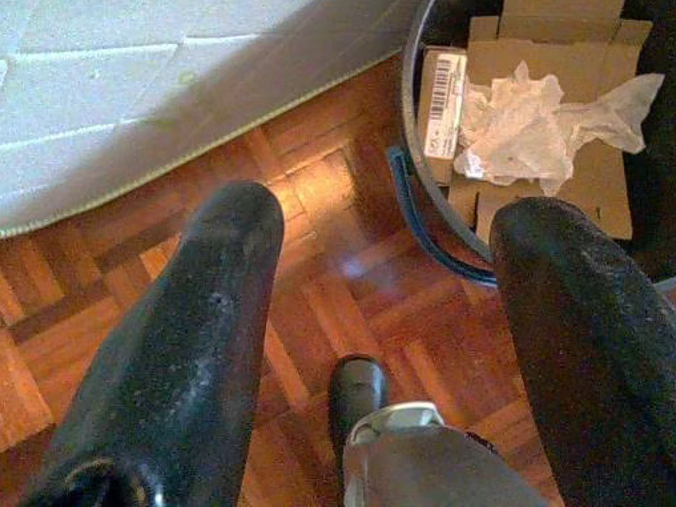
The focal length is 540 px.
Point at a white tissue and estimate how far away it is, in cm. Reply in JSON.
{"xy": [520, 133], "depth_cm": 52.1}
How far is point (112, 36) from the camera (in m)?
0.308
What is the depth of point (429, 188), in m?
0.369
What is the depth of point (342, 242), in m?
0.654
